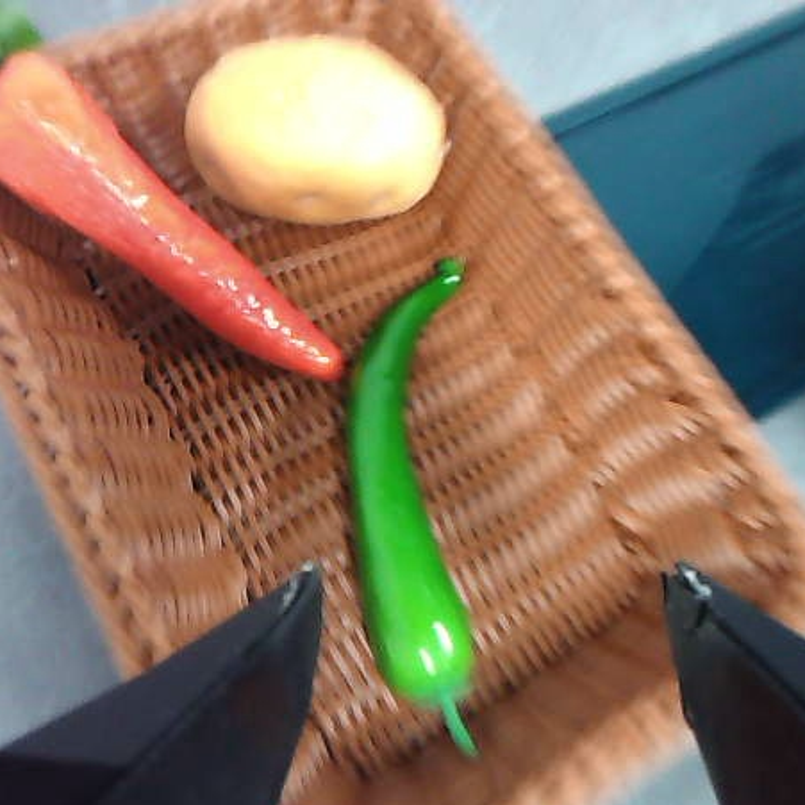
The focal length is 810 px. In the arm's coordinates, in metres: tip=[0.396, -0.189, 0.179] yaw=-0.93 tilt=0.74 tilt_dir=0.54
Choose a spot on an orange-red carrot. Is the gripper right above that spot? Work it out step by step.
Orange-red carrot: pixel (136, 204)
Spot straight below the gripper: (459, 665)
Offset right in the picture ≈ -0.107 m
Offset up in the picture ≈ 0.139 m
Picture right, in the arm's axes = (cos(yaw), sin(yaw)) = (cos(-0.93), sin(-0.93)) = (0.598, -0.802)
Picture up, in the arm's axes = (-sin(yaw), cos(yaw)) = (0.802, 0.598)
Move = offset right × picture right + offset up × picture up = -0.107 × (0.598, -0.802) + 0.139 × (0.802, 0.598) = (0.047, 0.169) m
Target = tip + move = (0.396, -0.189) + (0.047, 0.169) = (0.443, -0.020) m
Distance to move = √(0.047² + 0.169²) = 0.175 m
Lined up (within 0.02 m)? 0.175 ≥ 0.02, so no
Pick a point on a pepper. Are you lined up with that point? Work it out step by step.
Pepper: pixel (397, 509)
Spot straight below the gripper: (459, 665)
Offset right in the picture ≈ -0.021 m
Offset up in the picture ≈ 0.048 m
Picture right, in the arm's axes = (cos(yaw), sin(yaw)) = (cos(-0.93), sin(-0.93)) = (0.598, -0.802)
Picture up, in the arm's axes = (-sin(yaw), cos(yaw)) = (0.802, 0.598)
Move = offset right × picture right + offset up × picture up = -0.021 × (0.598, -0.802) + 0.048 × (0.802, 0.598) = (0.026, 0.046) m
Target = tip + move = (0.396, -0.189) + (0.026, 0.046) = (0.422, -0.143) m
Distance to move = √(0.026² + 0.046²) = 0.053 m
Lined up (within 0.02 m)? 0.053 ≥ 0.02, so no
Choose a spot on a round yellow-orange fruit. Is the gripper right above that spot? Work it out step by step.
Round yellow-orange fruit: pixel (318, 125)
Spot straight below the gripper: (459, 665)
Offset right in the picture ≈ -0.052 m
Offset up in the picture ≈ 0.171 m
Picture right, in the arm's axes = (cos(yaw), sin(yaw)) = (cos(-0.93), sin(-0.93)) = (0.598, -0.802)
Picture up, in the arm's axes = (-sin(yaw), cos(yaw)) = (0.802, 0.598)
Move = offset right × picture right + offset up × picture up = -0.052 × (0.598, -0.802) + 0.171 × (0.802, 0.598) = (0.106, 0.144) m
Target = tip + move = (0.396, -0.189) + (0.106, 0.144) = (0.502, -0.045) m
Distance to move = √(0.106² + 0.144²) = 0.179 m
Lined up (within 0.02 m)? 0.179 ≥ 0.02, so no
